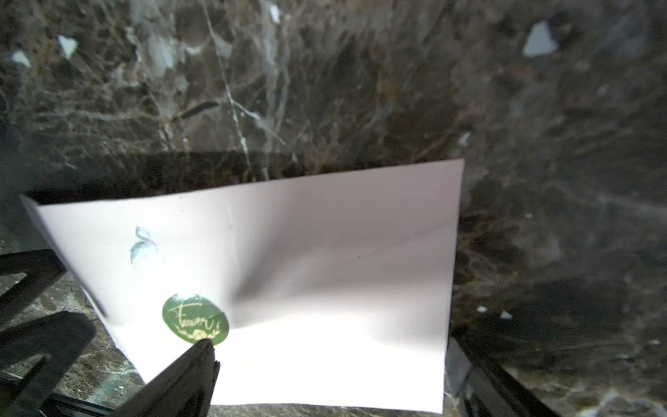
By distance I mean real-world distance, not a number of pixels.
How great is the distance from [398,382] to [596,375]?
0.233 feet

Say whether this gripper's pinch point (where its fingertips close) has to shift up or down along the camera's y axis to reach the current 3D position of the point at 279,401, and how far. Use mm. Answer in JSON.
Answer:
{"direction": "down", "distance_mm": 53}

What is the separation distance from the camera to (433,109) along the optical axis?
6.3 centimetres

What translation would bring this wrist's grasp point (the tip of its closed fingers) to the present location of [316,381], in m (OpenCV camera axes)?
(-0.008, 0.030, 0.026)

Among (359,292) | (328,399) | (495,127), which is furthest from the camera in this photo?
(328,399)

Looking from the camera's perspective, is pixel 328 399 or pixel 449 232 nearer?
pixel 449 232

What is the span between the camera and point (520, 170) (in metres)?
0.064

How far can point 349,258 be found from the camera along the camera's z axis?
0.087 meters

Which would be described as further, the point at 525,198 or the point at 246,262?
the point at 246,262

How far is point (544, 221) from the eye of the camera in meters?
0.068

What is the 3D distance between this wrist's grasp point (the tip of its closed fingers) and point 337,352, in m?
0.016

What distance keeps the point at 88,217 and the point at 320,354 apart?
4.84 inches

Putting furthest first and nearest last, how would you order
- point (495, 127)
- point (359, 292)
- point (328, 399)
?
point (328, 399), point (359, 292), point (495, 127)

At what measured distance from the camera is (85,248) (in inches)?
4.50

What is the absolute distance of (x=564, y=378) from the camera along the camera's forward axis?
8.8cm

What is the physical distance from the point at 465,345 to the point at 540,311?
1.05 inches

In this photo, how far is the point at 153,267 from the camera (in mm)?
110

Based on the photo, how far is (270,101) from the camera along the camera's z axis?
0.073 m

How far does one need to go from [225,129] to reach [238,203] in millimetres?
25

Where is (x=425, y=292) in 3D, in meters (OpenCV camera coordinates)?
(0.035, 0.027, 0.086)

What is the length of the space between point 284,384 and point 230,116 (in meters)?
0.128

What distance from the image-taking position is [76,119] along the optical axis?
0.093 metres

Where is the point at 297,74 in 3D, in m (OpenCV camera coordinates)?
(-0.009, -0.038, 0.068)

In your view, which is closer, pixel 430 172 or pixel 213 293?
pixel 430 172

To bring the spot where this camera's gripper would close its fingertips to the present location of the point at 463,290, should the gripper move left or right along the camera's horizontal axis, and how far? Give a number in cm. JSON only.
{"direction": "right", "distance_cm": 4.7}

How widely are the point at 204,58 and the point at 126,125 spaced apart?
0.044m

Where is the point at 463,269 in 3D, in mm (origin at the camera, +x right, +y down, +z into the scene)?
(46, 18, 80)
